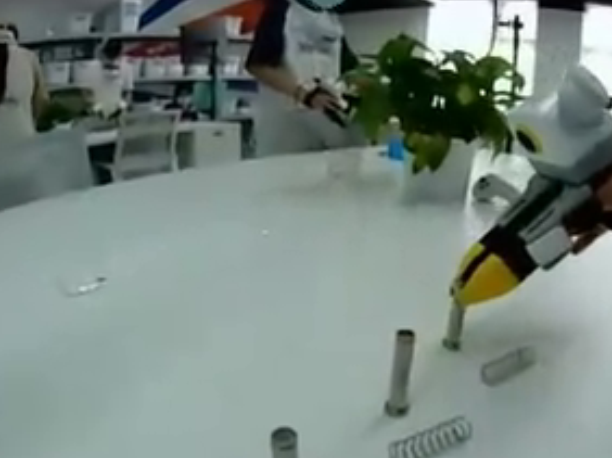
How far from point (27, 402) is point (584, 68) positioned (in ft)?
1.536

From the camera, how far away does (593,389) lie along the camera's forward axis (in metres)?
0.277

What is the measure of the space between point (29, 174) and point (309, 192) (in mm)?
721

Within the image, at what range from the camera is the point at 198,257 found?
1.834ft

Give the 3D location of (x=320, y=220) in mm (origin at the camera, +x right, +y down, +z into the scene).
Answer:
(22, -14, 716)

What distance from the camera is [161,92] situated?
457.2cm

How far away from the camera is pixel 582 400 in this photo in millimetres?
266

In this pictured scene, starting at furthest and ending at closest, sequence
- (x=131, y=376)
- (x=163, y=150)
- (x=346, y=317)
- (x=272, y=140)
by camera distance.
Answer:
(x=163, y=150) > (x=272, y=140) > (x=346, y=317) > (x=131, y=376)

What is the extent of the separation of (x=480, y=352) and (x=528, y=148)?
168mm

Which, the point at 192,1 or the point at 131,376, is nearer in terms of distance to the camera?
the point at 131,376

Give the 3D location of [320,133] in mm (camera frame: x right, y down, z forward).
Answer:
(43, -332, 1573)

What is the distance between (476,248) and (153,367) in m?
0.273

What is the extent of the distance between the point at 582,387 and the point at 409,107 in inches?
26.14

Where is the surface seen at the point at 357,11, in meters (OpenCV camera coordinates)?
(0.611, -3.113, 6.008)

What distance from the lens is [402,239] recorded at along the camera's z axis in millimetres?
626

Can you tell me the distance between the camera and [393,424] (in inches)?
10.23

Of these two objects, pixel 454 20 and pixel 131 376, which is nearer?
pixel 131 376

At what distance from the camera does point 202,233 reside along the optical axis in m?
0.657

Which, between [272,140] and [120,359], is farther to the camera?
[272,140]

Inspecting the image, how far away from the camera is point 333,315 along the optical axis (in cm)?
40.7

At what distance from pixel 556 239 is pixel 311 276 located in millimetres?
271

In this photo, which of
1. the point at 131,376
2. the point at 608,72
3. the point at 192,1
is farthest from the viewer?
the point at 192,1

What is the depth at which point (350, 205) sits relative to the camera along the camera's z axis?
2.685ft
